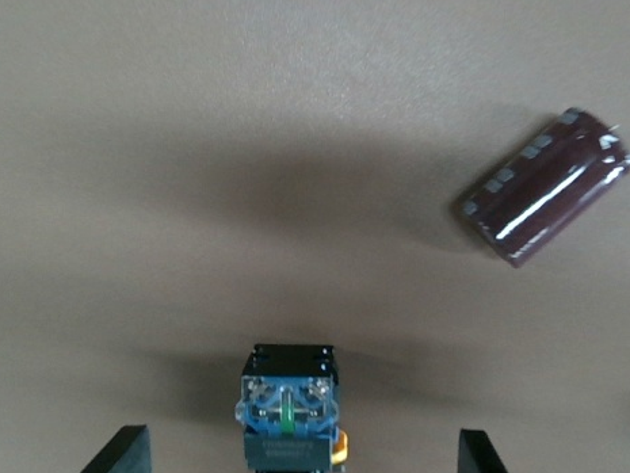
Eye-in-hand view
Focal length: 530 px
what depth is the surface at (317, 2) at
18.4 cm.
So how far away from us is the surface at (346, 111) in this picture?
19.1 cm.
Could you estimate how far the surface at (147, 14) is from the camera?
18.8 cm.
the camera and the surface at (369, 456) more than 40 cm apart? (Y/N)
N.
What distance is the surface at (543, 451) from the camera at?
21.6 cm.
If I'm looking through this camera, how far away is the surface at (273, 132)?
19.4 cm.
